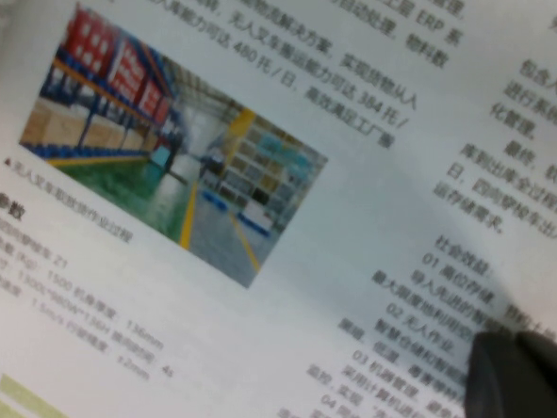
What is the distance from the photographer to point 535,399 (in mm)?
86

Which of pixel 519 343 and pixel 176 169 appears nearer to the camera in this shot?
pixel 519 343

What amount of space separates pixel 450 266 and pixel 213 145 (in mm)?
58

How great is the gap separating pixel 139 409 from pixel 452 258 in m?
0.09

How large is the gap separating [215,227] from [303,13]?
5.0 centimetres

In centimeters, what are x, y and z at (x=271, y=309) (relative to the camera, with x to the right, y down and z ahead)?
(-0.2, 2.3, 13.1)

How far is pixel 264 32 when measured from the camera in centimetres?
11.9

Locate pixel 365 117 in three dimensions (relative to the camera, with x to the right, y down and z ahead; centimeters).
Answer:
(1.8, -1.9, 11.8)

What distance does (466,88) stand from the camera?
0.369 ft

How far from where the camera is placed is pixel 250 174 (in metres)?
0.13

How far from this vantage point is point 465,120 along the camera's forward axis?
0.372ft

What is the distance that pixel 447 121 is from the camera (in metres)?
0.11

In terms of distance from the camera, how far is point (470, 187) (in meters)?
0.12

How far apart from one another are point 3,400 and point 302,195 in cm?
10.4

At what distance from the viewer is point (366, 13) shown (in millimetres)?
114

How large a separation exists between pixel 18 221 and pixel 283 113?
7.2cm

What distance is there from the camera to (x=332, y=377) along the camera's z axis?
0.429ft

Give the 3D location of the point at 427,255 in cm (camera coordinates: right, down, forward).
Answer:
(3.2, 1.0, 12.0)

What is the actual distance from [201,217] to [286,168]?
0.02 metres
